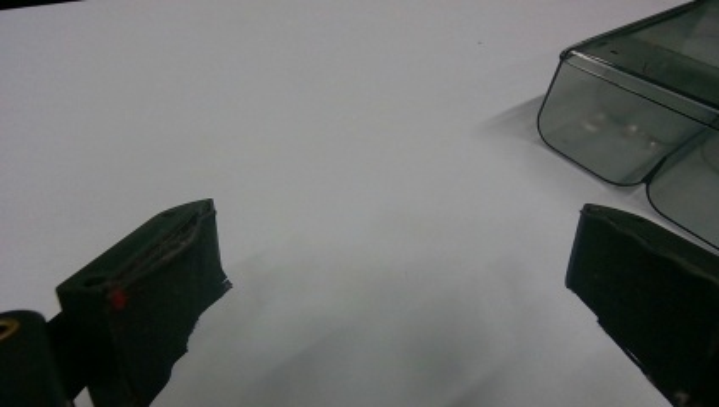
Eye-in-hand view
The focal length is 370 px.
In this picture, how far from the camera is the spot at pixel <643, 27>? Report lengths in inches. Number only.
8

Check whether the distance from the camera to the spot at pixel <265, 119> is below 4.1 inches.
nope

is the spot at pixel <190, 31> behind the spot at pixel <550, 141> depth-wise
yep

What depth does the camera see the spot at pixel <465, 190> at? Report lengths in inches. Number only.
7

Distance, the spot at pixel <277, 362> to the spot at pixel <190, 31>? Report lengths in inches. Number only.
11

Which sits in front relative to the camera, the spot at pixel <19, 27> or the spot at pixel <277, 362>?
spot at pixel <277, 362>

How far is the spot at pixel <265, 119> located from the spot at pixel <550, 141>? Report lengths in inches. Number only.
6

